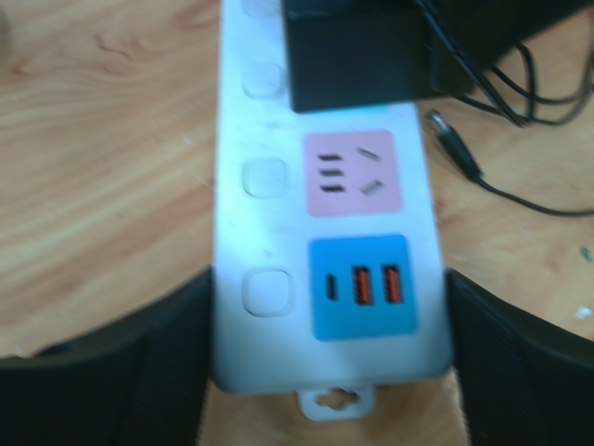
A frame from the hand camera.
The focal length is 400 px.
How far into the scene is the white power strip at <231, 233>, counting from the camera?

Approximately 140 millimeters.

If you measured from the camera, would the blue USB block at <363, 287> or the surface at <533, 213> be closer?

The blue USB block at <363, 287>.

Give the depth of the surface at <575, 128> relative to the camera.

Approximately 178 millimeters.

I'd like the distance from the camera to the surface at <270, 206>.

Approximately 142 millimeters.

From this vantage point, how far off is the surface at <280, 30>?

Approximately 168 millimeters.

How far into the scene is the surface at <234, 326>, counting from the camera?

Approximately 129 millimeters.

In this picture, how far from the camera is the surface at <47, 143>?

Approximately 195 millimeters.

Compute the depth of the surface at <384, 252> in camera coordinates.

Approximately 133 millimeters.

